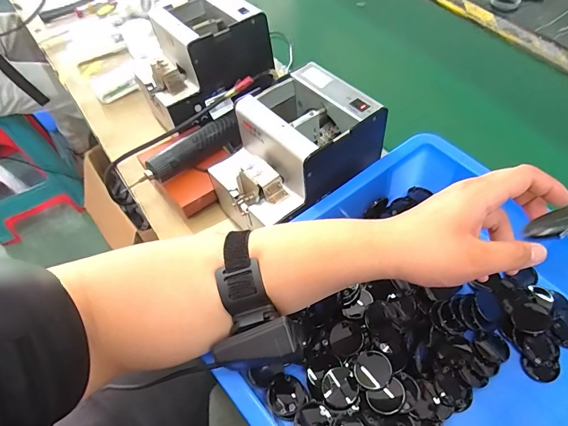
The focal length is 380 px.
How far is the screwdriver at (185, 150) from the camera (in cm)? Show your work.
Edge pixels: (130, 186), (239, 130)
Actual size parallel to the image plane ≈ 16.5 cm
Size in the image = sqrt((239 - 130)^2 + (186 - 130)^2) = 123 px
Depth = focal length * actual size / size in the image = 380 * 16.5 / 123 = 51.0 cm
